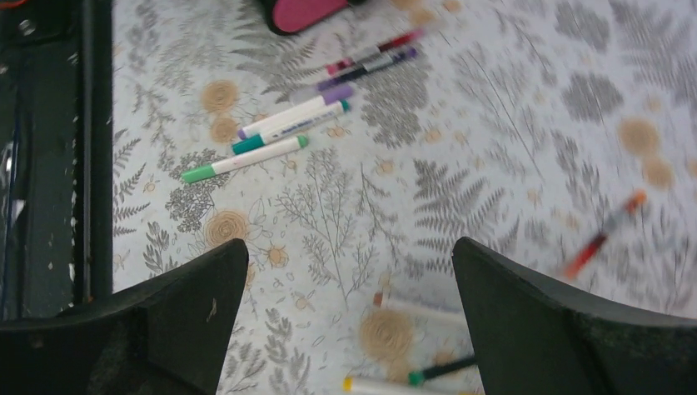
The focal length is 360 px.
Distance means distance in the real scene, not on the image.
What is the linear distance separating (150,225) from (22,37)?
278 mm

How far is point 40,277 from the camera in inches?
12.94

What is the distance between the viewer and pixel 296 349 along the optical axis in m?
0.30

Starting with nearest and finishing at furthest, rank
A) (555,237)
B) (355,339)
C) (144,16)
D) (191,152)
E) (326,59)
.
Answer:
(355,339), (555,237), (191,152), (326,59), (144,16)

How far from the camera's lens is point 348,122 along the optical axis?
1.207 feet

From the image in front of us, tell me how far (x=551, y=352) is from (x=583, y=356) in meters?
0.01

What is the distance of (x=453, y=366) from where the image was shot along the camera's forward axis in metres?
0.29

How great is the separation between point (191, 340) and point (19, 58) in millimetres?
480

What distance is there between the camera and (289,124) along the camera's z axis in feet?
1.17

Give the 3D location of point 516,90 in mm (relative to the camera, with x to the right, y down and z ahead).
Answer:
(175, -111, 373)

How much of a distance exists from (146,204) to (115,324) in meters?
0.32

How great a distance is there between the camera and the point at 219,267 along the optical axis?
0.387ft

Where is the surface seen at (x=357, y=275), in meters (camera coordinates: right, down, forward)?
(0.008, 0.070, 0.322)

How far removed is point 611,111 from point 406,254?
260 millimetres

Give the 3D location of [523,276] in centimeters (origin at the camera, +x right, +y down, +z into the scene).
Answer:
(4.8, 2.2, 9.8)

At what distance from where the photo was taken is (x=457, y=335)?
304 millimetres

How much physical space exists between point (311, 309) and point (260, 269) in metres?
0.06

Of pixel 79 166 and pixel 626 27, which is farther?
pixel 626 27

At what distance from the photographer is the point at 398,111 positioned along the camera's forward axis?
370 mm

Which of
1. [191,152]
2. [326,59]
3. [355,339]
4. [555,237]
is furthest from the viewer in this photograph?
[326,59]

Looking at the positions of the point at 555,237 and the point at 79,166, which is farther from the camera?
the point at 79,166

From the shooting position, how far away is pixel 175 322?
0.293ft

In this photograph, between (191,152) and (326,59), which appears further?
(326,59)
